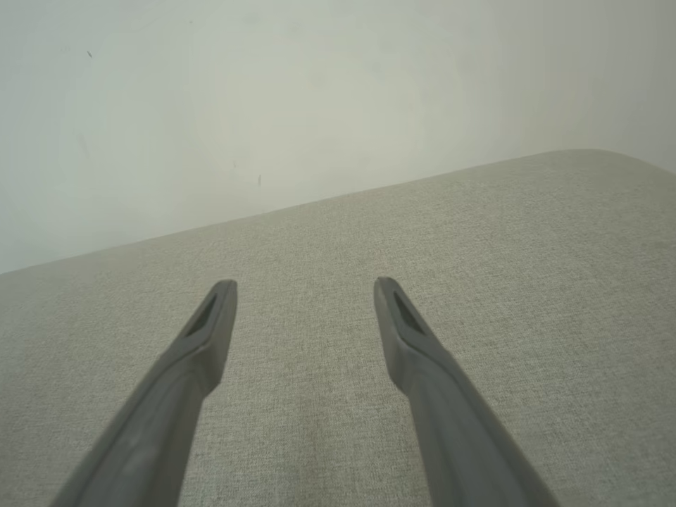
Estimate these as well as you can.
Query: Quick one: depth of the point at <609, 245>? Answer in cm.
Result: approximately 26.1 centimetres
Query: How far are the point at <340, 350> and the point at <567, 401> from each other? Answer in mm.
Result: approximately 123 millimetres
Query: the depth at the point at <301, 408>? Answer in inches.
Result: approximately 7.5 inches
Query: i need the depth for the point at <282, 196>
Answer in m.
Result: approximately 0.628 metres
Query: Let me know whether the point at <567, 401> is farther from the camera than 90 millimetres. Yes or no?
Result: yes
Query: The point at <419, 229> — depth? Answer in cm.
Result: approximately 32.4 centimetres
